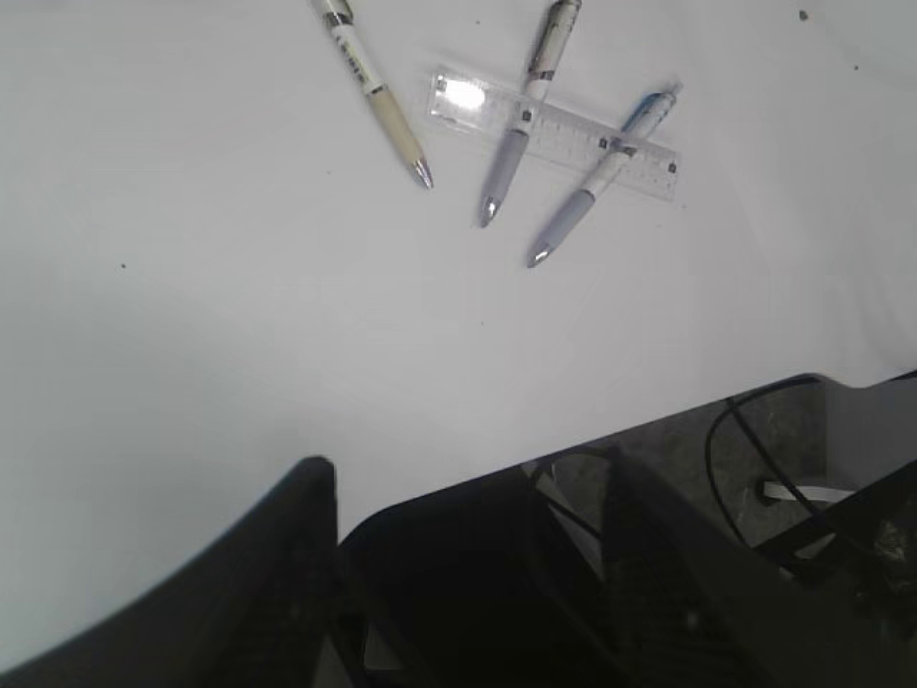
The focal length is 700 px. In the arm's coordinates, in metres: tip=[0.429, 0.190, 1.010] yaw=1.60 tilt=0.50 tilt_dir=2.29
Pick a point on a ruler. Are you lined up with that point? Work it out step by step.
Ruler: pixel (466, 103)
Where the gripper would land: (272, 359)
Gap right in the image ≈ 0.101 m
Gap up in the image ≈ 0.133 m
Image right, in the arm's axes = (cos(yaw), sin(yaw)) = (cos(1.60), sin(1.60)) = (-0.029, 1.000)
Image up, in the arm's axes = (-sin(yaw), cos(yaw)) = (-1.000, -0.029)
Move = gap right × image right + gap up × image up = 0.101 × (-0.029, 1.000) + 0.133 × (-1.000, -0.029) = (-0.136, 0.097) m
New position = tip + move = (0.429, 0.190) + (-0.136, 0.097) = (0.293, 0.287) m
Distance to move = √((-0.136)² + 0.097²) = 0.167 m
Lined up (within 0.02 m)? 0.167 ≥ 0.02, so no
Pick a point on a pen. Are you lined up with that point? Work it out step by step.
Pen: pixel (393, 125)
Where the gripper would land: (272, 359)
Gap right in the image ≈ 0.058 m
Gap up in the image ≈ 0.116 m
Image right, in the arm's axes = (cos(yaw), sin(yaw)) = (cos(1.60), sin(1.60)) = (-0.029, 1.000)
Image up, in the arm's axes = (-sin(yaw), cos(yaw)) = (-1.000, -0.029)
Move = gap right × image right + gap up × image up = 0.058 × (-0.029, 1.000) + 0.116 × (-1.000, -0.029) = (-0.118, 0.055) m
New position = tip + move = (0.429, 0.190) + (-0.118, 0.055) = (0.311, 0.245) m
Distance to move = √((-0.118)² + 0.055²) = 0.130 m
Lined up (within 0.02 m)? 0.130 ≥ 0.02, so no
